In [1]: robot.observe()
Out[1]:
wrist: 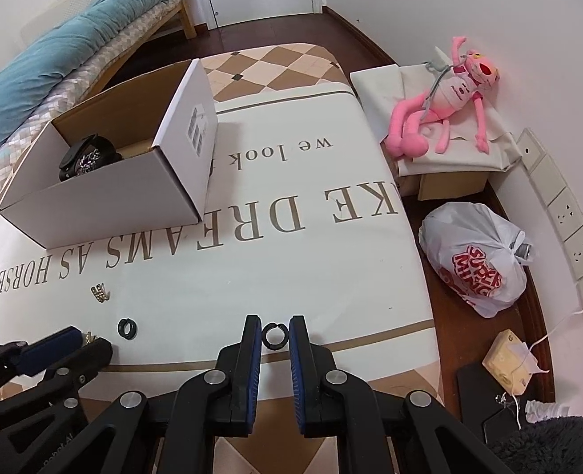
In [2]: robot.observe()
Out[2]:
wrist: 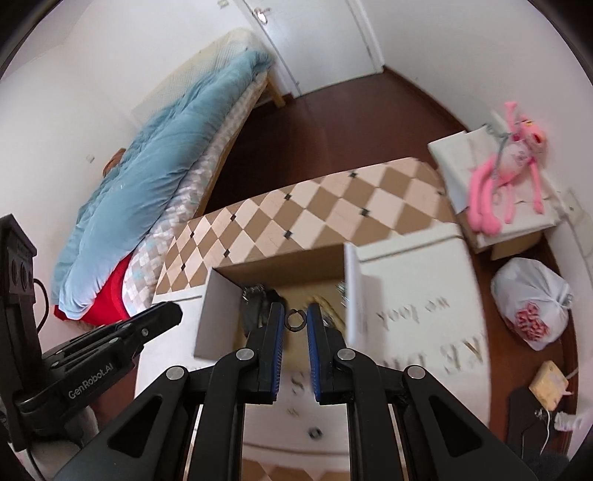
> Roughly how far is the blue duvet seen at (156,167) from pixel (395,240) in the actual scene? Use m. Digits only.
0.633
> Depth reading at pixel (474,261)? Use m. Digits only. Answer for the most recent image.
0.576
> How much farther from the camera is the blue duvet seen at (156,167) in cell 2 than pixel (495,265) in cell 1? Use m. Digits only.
0.134
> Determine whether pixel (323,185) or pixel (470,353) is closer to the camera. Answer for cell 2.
pixel (470,353)
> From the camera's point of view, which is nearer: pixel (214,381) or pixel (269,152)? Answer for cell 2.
pixel (214,381)
